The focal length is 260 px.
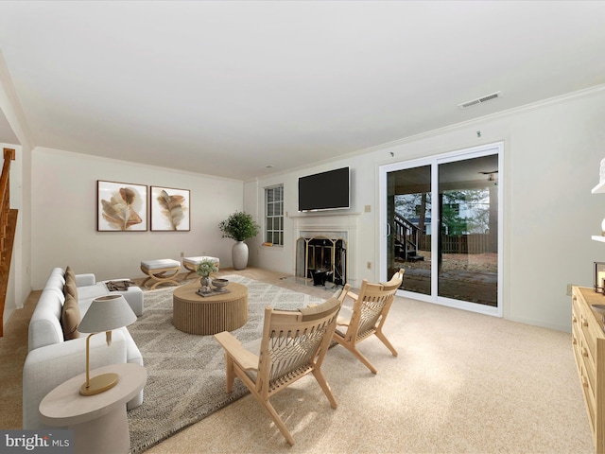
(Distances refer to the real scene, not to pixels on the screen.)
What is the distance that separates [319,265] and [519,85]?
167 inches

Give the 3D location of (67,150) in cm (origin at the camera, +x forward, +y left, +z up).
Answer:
(498, 444, 144)

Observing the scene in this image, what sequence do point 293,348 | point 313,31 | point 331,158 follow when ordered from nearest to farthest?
point 293,348 → point 313,31 → point 331,158

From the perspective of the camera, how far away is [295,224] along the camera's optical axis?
248 inches

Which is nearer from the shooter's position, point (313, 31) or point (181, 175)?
point (313, 31)

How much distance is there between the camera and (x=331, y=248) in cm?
543

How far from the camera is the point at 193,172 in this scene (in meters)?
6.71

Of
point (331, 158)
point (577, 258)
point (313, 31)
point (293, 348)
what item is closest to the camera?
point (293, 348)

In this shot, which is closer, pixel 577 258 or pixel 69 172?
pixel 577 258

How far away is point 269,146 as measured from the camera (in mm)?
4672

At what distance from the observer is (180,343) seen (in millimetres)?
2578

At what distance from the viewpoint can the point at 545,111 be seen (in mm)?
3029

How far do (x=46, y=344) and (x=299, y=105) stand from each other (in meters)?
3.02

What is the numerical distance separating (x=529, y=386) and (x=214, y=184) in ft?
23.2

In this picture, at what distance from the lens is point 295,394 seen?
1845mm

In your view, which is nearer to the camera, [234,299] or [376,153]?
[234,299]

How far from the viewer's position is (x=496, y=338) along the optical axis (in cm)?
278

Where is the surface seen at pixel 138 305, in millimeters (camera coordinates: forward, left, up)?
(3279, 2042, -971)

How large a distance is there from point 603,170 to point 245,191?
712 centimetres

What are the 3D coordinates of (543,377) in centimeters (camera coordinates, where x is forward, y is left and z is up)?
(205, -187, -117)

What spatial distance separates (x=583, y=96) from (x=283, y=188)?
5.31m

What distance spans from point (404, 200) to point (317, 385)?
3397 millimetres

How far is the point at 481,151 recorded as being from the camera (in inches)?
142
